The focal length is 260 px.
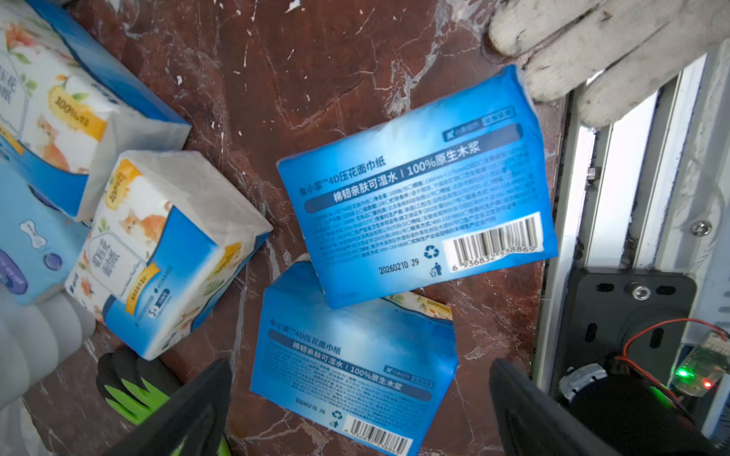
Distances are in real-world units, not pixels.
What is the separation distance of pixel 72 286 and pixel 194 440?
21.1 cm

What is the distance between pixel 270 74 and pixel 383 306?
0.185 meters

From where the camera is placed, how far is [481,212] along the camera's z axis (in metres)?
0.122

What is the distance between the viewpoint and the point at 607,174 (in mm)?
169

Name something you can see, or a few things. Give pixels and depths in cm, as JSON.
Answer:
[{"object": "barcode pack", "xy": [356, 343], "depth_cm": 16.0}]

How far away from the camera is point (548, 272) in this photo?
7.73 inches

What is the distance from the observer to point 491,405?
0.232 meters

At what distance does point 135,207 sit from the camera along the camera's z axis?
0.164 m

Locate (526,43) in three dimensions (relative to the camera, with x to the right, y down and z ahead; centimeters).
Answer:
(9.7, -10.3, 15.3)

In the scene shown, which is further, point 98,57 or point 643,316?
point 98,57

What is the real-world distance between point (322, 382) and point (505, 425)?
0.392ft

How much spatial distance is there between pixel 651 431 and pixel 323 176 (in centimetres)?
25.3

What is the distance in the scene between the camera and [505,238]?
0.410 feet

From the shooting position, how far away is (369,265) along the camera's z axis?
0.470 feet

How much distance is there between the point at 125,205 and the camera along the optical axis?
16.5 centimetres

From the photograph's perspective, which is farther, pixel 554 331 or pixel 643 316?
pixel 554 331

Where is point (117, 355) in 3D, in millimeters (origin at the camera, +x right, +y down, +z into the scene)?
(-291, 142, 302)
